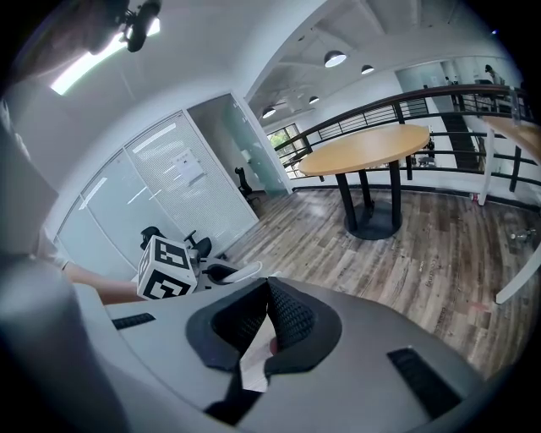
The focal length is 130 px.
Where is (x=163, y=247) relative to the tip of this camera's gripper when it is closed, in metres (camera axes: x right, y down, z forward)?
(-0.146, -0.005, 0.045)

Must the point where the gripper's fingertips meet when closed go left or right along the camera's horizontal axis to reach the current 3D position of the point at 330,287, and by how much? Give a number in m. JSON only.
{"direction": "right", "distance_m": 0.467}

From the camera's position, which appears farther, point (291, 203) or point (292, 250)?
point (291, 203)

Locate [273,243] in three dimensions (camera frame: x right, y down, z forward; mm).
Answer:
(55, 390, 1630)

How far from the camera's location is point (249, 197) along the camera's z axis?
410.3 cm

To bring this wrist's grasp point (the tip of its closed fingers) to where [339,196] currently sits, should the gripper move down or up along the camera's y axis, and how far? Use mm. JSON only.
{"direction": "up", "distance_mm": 298}

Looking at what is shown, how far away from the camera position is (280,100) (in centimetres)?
414.3

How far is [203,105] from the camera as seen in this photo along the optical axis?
5.683 ft

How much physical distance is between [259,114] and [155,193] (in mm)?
4375

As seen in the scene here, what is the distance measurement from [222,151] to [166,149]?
173.1 cm

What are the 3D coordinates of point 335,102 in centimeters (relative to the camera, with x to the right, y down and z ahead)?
(339.1, -571.8, 489.9)

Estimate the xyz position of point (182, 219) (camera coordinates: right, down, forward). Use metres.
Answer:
(-1.361, 0.086, 1.779)

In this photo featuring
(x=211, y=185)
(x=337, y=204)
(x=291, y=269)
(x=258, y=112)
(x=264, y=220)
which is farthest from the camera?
(x=258, y=112)

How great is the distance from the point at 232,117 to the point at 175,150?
1.407 meters

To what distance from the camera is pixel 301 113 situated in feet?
19.702

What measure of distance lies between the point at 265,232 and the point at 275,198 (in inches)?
47.77

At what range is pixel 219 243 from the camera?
2.104 metres

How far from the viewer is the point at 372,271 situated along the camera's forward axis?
72.2 centimetres

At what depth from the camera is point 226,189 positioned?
2090 millimetres

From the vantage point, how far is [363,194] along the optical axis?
1.177 meters

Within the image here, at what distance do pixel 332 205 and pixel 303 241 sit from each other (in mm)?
673

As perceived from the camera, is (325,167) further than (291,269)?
No

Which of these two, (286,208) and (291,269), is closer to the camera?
(291,269)

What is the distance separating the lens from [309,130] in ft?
5.494

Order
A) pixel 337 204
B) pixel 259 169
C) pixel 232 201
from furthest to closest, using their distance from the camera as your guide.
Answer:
pixel 259 169 > pixel 232 201 > pixel 337 204

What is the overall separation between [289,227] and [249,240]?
705mm

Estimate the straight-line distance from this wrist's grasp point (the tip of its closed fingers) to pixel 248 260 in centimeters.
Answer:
164.2
